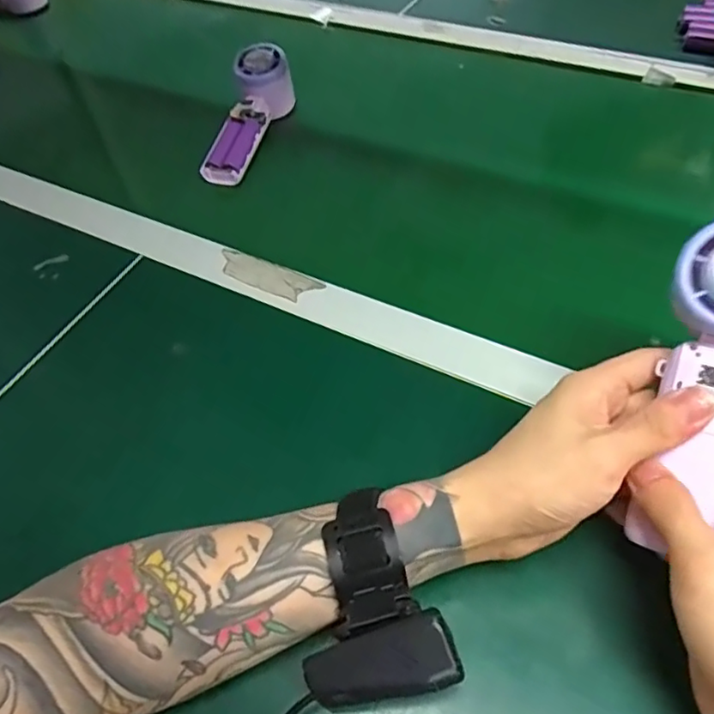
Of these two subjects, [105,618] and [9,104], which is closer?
[105,618]

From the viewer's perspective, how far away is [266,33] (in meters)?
0.784

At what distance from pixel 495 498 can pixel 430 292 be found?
2.167 ft

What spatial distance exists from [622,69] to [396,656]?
2.056ft

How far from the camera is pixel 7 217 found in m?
0.779

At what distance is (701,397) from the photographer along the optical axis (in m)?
0.284

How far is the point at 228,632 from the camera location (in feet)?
0.919

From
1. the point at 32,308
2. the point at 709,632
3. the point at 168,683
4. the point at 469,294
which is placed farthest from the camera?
the point at 469,294

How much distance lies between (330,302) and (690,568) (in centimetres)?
31.3

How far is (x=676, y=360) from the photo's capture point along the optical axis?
0.300 meters

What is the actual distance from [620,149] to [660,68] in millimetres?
296

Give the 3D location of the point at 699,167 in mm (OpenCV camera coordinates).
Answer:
(507, -280, 877)

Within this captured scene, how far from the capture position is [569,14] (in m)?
0.733

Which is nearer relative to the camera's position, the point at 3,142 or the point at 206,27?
the point at 206,27

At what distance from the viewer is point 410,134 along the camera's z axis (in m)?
0.841

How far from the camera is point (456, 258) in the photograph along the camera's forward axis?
930mm

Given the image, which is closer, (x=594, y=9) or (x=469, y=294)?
(x=594, y=9)

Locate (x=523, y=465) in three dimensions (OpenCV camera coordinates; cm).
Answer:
(8.1, 5.3, 28.9)

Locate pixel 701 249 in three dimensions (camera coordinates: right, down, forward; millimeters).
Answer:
(166, -52, 285)

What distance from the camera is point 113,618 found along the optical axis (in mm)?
268

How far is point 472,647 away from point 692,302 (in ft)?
0.684

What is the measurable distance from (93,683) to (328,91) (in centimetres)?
67.9

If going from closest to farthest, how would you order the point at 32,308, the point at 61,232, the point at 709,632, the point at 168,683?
the point at 709,632, the point at 168,683, the point at 32,308, the point at 61,232
